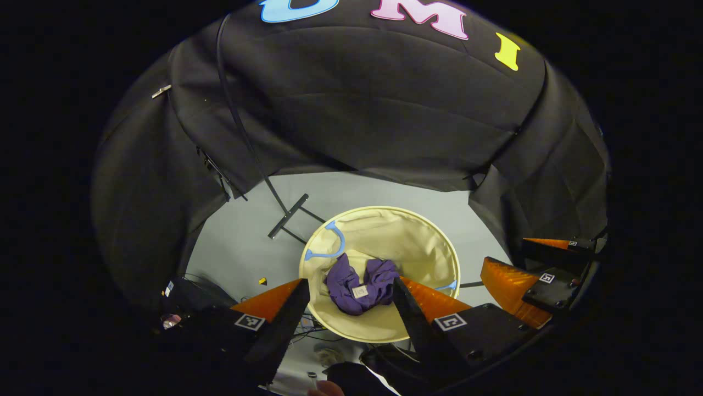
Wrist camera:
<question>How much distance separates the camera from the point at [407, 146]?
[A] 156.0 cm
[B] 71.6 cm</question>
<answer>B</answer>
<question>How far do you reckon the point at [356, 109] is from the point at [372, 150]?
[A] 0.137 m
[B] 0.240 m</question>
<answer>B</answer>
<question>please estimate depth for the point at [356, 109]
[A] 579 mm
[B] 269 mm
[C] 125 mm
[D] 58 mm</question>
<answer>A</answer>
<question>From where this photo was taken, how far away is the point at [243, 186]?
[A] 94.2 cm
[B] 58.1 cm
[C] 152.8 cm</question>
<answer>A</answer>
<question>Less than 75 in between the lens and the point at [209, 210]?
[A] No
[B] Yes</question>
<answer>B</answer>
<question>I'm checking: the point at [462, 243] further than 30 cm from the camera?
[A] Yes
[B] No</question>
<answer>A</answer>
